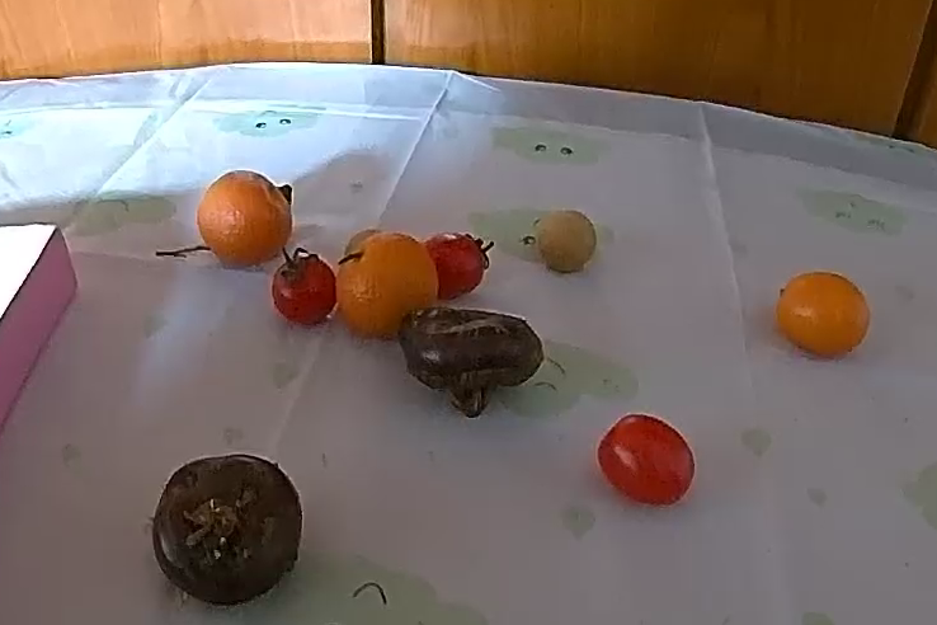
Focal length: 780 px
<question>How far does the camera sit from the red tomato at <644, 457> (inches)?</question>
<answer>Around 9.5 inches.</answer>
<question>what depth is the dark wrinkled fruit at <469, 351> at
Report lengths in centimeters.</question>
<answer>Around 25.4 centimeters.</answer>
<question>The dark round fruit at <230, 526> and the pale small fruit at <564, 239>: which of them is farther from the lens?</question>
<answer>The pale small fruit.</answer>
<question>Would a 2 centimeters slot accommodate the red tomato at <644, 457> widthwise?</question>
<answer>No.</answer>
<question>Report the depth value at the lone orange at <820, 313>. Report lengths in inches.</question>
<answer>Around 11.8 inches.</answer>
